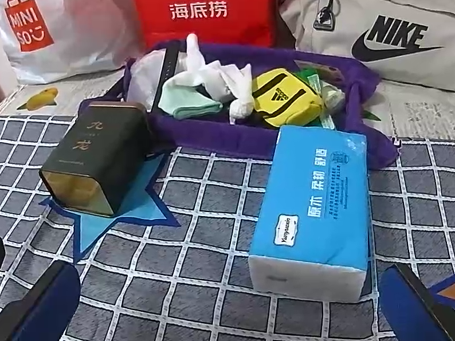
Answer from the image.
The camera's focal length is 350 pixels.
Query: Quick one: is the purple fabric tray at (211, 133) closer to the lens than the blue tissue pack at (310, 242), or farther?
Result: Farther.
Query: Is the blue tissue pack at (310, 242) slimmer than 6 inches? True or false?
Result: True.
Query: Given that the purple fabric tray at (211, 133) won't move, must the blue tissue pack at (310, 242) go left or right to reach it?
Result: Left.
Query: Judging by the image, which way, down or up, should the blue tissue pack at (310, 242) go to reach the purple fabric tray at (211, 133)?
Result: Up.
